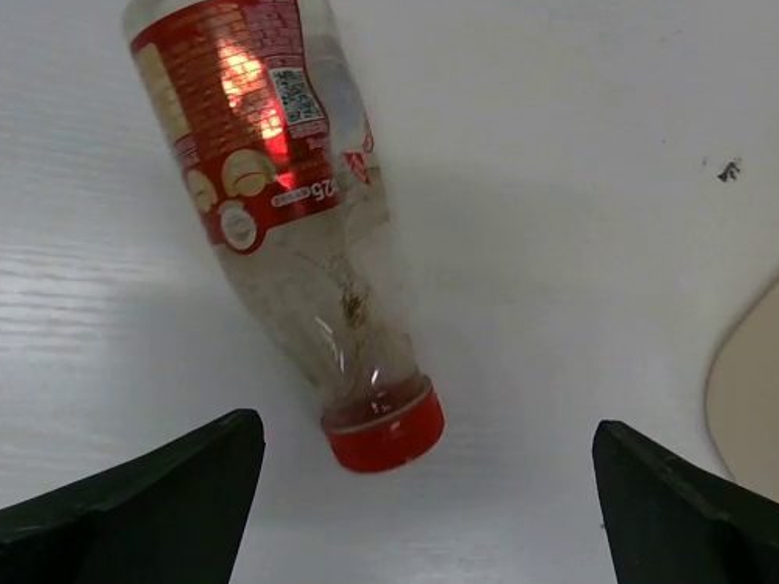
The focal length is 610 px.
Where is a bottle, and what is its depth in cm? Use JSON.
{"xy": [254, 92], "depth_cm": 15.0}
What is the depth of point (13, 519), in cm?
8.1
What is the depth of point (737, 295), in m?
0.279
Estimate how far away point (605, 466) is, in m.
0.138
